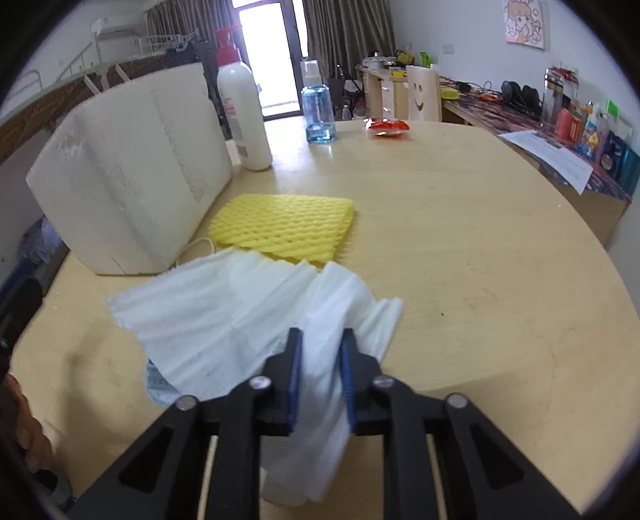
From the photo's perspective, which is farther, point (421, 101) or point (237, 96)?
point (421, 101)

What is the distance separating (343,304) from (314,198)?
0.337 ft

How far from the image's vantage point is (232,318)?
0.136 meters

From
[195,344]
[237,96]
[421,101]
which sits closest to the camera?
[195,344]

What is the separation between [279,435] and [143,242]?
0.171 metres

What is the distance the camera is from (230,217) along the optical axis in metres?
0.192

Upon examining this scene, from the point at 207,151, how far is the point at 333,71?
3.283 m

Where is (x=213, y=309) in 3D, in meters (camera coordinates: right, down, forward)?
(-0.066, 0.023, 0.140)

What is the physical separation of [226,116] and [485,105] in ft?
2.742

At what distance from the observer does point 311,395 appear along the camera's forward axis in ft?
0.324

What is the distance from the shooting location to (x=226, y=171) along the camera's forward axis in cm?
26.4

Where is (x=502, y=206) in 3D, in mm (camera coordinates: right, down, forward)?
(186, -68, 193)

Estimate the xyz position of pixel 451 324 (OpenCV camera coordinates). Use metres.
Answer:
(0.077, 0.031, 0.128)

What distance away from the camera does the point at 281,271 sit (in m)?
0.159

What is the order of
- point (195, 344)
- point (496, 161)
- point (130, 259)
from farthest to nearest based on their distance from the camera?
point (496, 161) → point (130, 259) → point (195, 344)

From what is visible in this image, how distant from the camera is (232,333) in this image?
129 millimetres

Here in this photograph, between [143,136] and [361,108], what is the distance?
2703mm

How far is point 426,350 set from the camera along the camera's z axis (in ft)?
0.399

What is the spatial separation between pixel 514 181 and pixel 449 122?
0.576 meters

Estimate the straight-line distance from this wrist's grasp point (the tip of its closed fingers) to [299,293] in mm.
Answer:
31

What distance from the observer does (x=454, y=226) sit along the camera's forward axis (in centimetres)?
18.1

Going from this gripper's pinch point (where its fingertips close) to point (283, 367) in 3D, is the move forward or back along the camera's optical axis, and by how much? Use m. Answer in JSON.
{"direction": "back", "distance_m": 0.040}

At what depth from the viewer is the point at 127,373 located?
128mm

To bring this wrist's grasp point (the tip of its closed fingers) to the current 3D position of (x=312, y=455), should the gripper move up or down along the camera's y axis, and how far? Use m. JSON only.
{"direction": "down", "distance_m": 0.045}

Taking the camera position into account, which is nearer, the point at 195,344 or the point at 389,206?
the point at 195,344

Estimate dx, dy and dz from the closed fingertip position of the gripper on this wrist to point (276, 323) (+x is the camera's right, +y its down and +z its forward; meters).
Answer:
(-0.026, -0.008, 0.004)

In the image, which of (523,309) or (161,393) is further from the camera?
(523,309)
